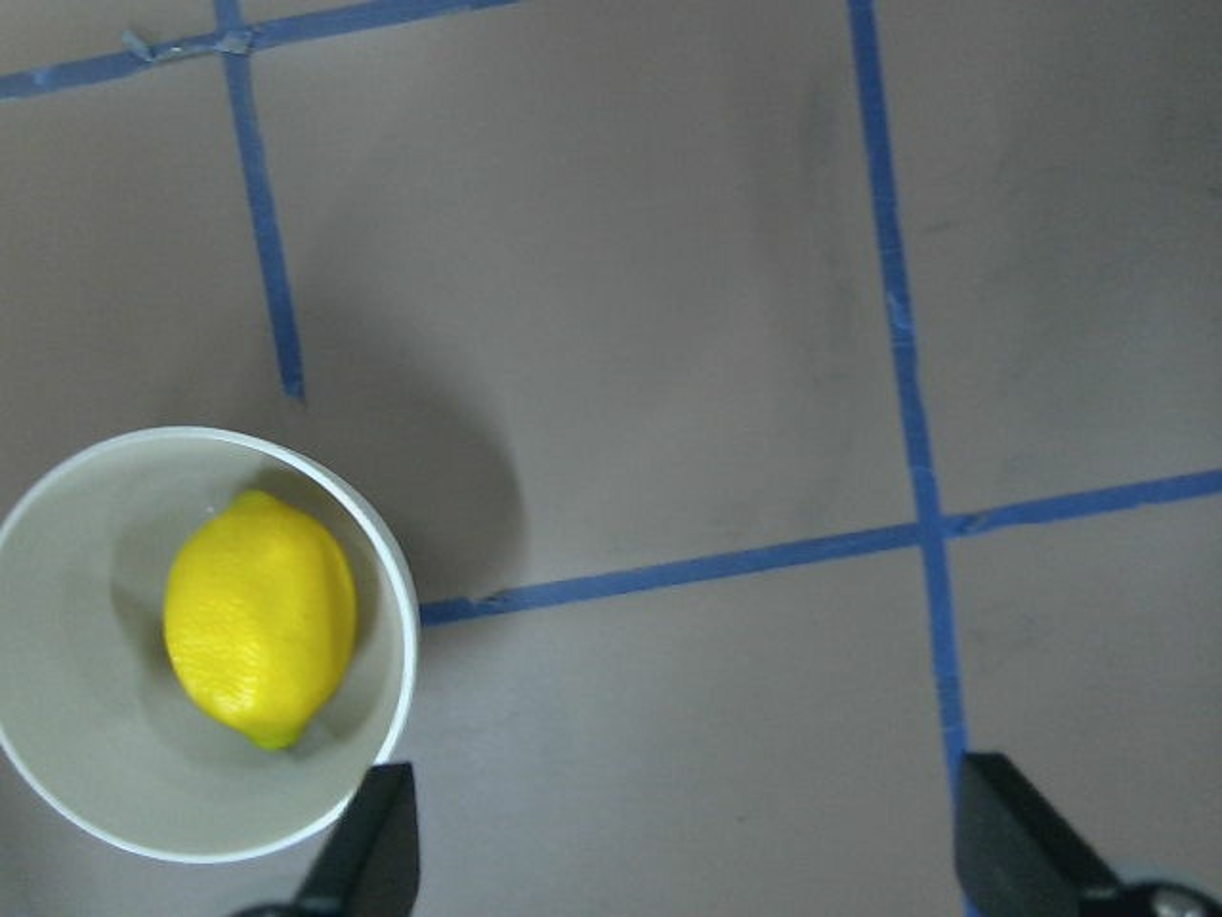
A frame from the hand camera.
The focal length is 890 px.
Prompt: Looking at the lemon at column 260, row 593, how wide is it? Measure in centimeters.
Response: 7

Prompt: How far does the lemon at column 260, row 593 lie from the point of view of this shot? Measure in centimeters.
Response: 31

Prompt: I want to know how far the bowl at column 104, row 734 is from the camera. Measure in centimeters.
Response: 33

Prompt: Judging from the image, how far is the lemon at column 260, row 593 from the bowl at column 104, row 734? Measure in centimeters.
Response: 9

